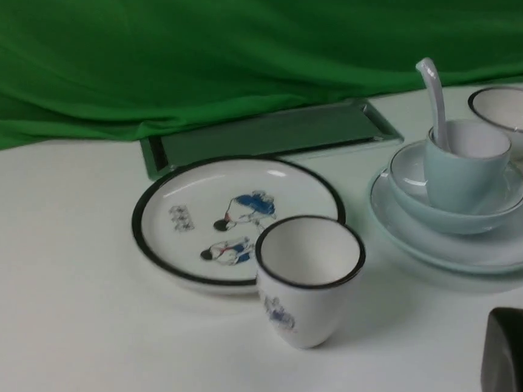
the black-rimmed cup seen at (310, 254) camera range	41.4 centimetres
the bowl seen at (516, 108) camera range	66.3 centimetres
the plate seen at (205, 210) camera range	52.3 centimetres
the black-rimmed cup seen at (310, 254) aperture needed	6.9 centimetres
